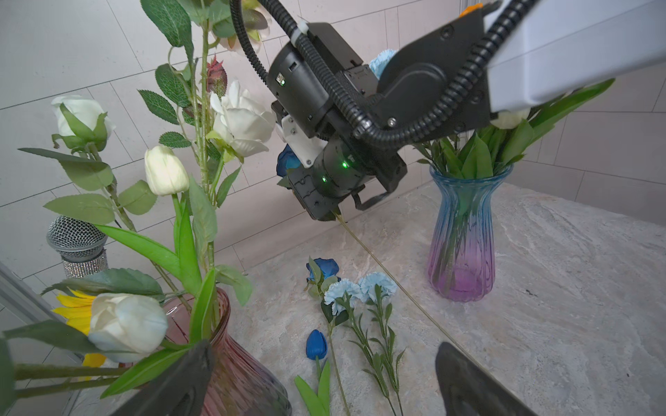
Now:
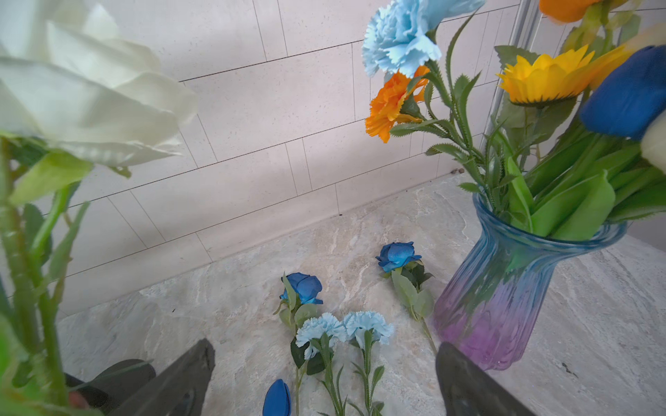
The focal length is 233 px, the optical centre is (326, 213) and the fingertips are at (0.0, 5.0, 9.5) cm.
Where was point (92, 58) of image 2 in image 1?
[250, 106]
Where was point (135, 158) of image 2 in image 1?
[254, 149]
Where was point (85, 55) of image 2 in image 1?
[248, 106]
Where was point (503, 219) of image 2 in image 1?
[446, 176]
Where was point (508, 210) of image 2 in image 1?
[449, 171]
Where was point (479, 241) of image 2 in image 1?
[444, 203]
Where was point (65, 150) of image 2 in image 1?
[234, 144]
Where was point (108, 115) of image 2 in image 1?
[253, 127]
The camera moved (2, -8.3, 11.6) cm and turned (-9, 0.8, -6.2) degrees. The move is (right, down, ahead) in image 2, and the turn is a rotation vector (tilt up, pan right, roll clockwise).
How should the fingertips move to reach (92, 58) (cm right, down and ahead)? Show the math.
Same point in image 1: (250, 106)
Lens distortion: small
With the camera's turn undone = (250, 106) rotated by (9, -0.8, 6.2) degrees = (254, 48)
Parallax in x = 254 - 92 = 162 px
Pixels from centre = 254 - 326 = -72 px
Depth = (focal length · move right - pixels from centre · move ahead) / parallax = (233 · 2 - (-72) · 11.6) / 162 = (466 - (-835.2)) / 162 = 1301.2 / 162 = 8.0 cm
Right of the camera ≈ -8.1 cm
Down from the camera ≈ -5.1 cm
From the fingertips = (right, down, depth) - fingertips = (-8.1, -5.1, 8.0) - (0.0, 5.0, 9.5) = (-8.1, -10.1, -1.5) cm
Is that point where the fingertips would close? no
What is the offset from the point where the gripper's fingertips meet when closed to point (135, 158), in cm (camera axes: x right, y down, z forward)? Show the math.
Same point in image 1: (254, 149)
Lens distortion: small
With the camera's turn undone = (254, 149) rotated by (9, -0.8, 6.2) degrees = (256, 99)
Parallax in x = 256 - 135 = 121 px
Pixels from centre = 256 - 326 = -70 px
Depth = (focal length · move right - pixels from centre · move ahead) / parallax = (233 · 2 - (-70) · 11.6) / 121 = (466 - (-812)) / 121 = 1278 / 121 = 10.6 cm
Right of the camera = (x - centre x) · depth / focal length = (135 - 326) · 10.6 / 233 = -8.7 cm
Down from the camera = (y - centre y) · depth / focal length = (158 - 213) · 10.6 / 233 = -2.5 cm
From the fingertips = (right, down, depth) - fingertips = (-8.7, -2.5, 10.6) - (0.0, 5.0, 9.5) = (-8.7, -7.5, 1.1) cm
Is that point where the fingertips would close? no
